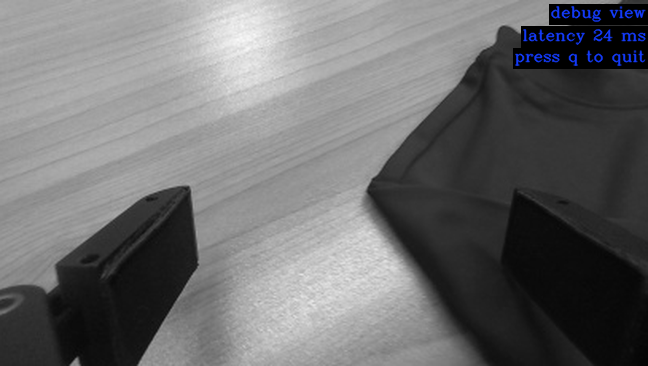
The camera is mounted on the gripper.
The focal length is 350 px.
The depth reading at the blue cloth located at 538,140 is 0.134 m.
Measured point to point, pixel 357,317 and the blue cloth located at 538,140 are 0.098 m apart.
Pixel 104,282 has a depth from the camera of 0.056 m.
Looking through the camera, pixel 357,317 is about 0.101 m away.
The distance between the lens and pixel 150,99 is 0.144 m.
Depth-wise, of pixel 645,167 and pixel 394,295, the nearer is pixel 394,295.
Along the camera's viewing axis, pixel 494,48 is 0.145 m out.
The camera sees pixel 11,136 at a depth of 0.133 m.
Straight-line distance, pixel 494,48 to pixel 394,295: 0.112 m.
